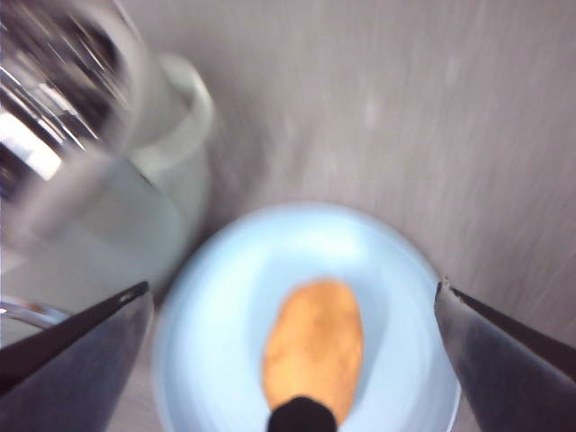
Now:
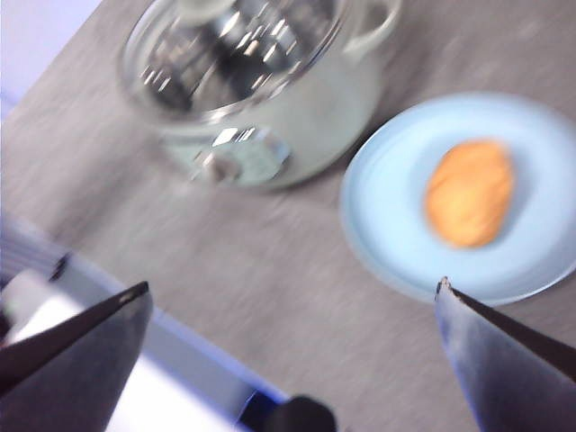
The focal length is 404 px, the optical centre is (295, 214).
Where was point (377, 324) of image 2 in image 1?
out of view
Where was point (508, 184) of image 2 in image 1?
[360, 350]
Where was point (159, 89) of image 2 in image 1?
out of view
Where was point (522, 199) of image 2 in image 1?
[377, 343]
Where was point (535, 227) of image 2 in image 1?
[395, 382]
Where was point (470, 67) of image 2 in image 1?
[309, 159]
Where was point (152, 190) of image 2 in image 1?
out of view
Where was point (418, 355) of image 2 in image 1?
out of view
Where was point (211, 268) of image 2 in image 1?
out of view
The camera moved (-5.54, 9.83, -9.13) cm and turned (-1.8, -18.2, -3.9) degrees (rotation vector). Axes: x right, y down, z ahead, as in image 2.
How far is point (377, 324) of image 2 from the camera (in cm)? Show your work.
In image 1: out of view, so can't triangulate
Depth by eye ≈ 34.2 cm
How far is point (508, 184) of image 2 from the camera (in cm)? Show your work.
In image 1: (360, 350)
Lens distortion: small
Corrected for the turn = (360, 350) rotated by (1.8, 18.2, 3.9) degrees = (492, 359)
Parallax in y = 359 − 184 = 175 px
Pixels from centre = 359 − 214 = 145 px
Depth = (focal length × move down − pixels from centre × move ahead) / parallax = (404 × 9.83 − 145 × (-9.13)) / 175 = (3971.32 − (-1323.85)) / 175 = 5295.17 / 175 = 30.3 cm
